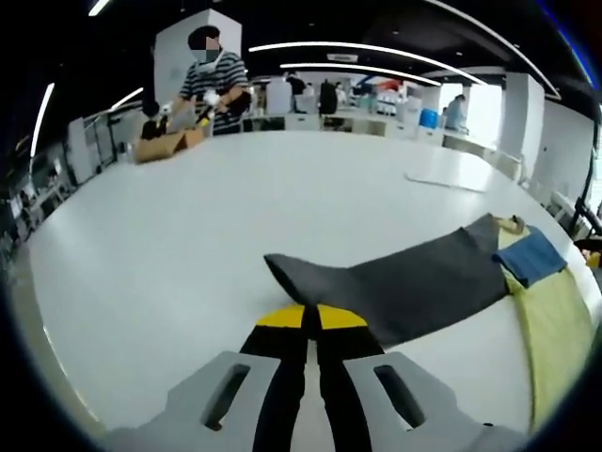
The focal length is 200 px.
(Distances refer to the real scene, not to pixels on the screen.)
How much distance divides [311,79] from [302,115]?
4.044 m

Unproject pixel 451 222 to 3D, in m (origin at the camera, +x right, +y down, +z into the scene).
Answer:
(0.259, 0.002, 0.294)

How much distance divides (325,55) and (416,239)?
6081mm

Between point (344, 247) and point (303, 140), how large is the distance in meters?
0.638

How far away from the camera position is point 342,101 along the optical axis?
5124 millimetres

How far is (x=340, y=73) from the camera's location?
4.692 meters

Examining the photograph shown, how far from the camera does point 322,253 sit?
0.803ft

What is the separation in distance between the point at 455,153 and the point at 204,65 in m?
1.552

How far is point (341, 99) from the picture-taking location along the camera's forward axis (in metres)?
5.089

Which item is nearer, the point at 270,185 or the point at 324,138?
the point at 270,185

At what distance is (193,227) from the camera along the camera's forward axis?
0.294 meters

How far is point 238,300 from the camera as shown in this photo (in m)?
0.190

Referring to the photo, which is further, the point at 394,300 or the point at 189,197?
the point at 189,197

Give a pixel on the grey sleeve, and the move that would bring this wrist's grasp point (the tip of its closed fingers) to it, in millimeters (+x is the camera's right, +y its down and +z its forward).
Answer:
[404, 282], offset (108, 17, 70)

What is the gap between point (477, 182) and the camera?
478mm

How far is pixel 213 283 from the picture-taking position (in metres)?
0.207

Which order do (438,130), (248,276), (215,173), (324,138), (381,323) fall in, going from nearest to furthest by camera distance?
(381,323)
(248,276)
(215,173)
(324,138)
(438,130)

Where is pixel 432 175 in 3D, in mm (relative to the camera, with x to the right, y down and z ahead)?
(351, -131, 480)
